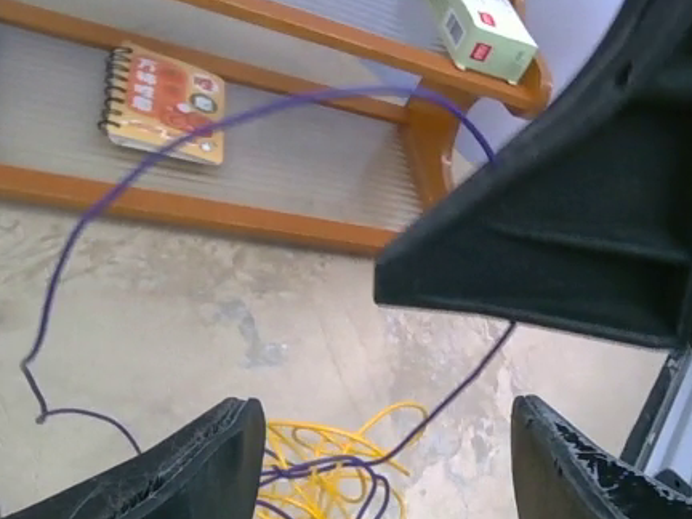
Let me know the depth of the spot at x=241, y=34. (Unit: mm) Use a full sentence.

From the lens, the spot at x=241, y=34 is about 646 mm away.

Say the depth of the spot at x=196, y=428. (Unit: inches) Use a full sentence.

Measured from the camera, the spot at x=196, y=428 is 5 in away.

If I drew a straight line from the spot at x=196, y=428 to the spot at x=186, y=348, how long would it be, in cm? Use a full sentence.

The 3D distance between the spot at x=196, y=428 and the spot at x=186, y=348 comes to 33 cm.

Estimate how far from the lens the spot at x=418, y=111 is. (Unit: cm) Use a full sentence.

The camera is separated from the spot at x=418, y=111 by 66 cm.

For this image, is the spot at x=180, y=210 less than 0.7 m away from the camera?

yes

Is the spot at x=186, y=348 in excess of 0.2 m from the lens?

yes

